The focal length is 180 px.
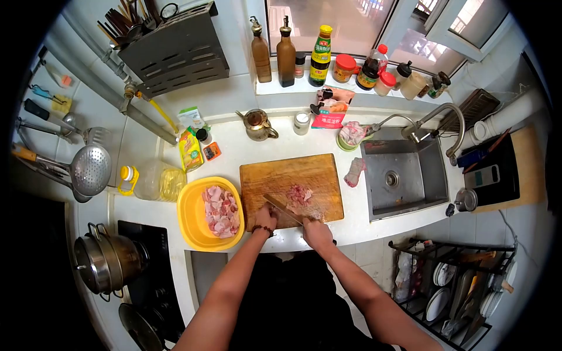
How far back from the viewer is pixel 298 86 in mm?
654

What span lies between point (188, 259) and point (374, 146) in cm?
107.4

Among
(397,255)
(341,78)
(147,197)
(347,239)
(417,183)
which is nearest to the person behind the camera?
(147,197)

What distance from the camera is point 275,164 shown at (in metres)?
0.717

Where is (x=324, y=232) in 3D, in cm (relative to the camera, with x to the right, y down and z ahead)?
(12.4, 19.6, 54.8)

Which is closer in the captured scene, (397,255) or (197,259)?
(197,259)

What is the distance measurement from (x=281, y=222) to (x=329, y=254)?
0.773ft

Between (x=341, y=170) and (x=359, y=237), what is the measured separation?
0.294 meters

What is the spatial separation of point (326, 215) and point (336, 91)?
484 mm

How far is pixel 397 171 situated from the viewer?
93.8 cm

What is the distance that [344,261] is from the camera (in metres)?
0.449

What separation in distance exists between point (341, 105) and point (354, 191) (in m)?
0.356

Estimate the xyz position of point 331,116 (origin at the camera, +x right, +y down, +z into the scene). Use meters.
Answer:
(0.191, -0.226, 0.702)

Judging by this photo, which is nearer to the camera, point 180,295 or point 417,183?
point 180,295

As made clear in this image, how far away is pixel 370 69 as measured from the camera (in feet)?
1.749

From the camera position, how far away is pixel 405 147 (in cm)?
88.1

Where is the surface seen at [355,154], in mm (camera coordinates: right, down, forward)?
(306, -75, 746)

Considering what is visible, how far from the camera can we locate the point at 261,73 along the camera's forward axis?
594 mm

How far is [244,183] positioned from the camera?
705mm

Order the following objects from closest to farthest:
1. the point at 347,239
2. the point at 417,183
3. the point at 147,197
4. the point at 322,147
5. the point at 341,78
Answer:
the point at 147,197
the point at 341,78
the point at 347,239
the point at 322,147
the point at 417,183

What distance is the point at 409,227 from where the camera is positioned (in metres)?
0.670

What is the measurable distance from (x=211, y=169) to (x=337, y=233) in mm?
591

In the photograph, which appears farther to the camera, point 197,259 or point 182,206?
point 197,259
